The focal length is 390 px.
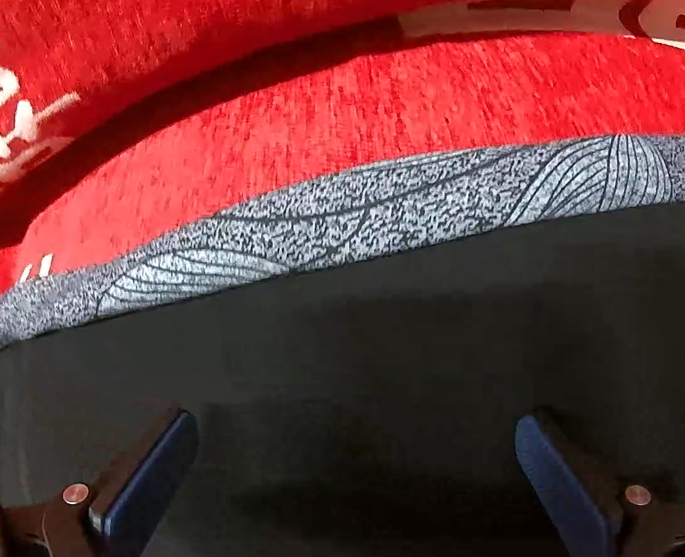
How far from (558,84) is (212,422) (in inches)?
8.58

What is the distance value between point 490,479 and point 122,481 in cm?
9.8

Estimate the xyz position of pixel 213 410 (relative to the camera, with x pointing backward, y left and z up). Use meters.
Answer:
(-0.122, 0.044, -0.044)

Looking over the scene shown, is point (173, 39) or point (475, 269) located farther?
point (173, 39)

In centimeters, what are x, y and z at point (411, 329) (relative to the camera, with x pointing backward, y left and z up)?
(-11.7, -2.1, -1.6)

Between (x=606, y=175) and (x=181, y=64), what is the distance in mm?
197

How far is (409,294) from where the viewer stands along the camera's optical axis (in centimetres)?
12.1

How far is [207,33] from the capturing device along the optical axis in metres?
0.151

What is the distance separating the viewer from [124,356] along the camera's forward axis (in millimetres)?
137

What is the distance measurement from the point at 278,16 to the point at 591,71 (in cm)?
16.5

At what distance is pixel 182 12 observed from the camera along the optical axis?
0.138 metres

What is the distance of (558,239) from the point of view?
0.376ft

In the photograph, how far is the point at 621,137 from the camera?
11.0 cm

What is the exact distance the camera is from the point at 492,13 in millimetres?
185

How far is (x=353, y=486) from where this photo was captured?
10.5cm

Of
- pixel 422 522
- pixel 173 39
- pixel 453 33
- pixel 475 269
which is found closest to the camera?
pixel 422 522

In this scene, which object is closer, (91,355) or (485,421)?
(485,421)

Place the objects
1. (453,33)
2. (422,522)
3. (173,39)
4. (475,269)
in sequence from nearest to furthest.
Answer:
1. (422,522)
2. (475,269)
3. (173,39)
4. (453,33)

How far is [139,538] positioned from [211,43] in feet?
0.650

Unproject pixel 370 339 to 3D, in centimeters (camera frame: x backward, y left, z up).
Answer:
(-11.9, -0.9, -1.9)

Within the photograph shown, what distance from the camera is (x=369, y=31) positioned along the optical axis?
194mm

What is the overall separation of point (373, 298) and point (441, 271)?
0.076 feet
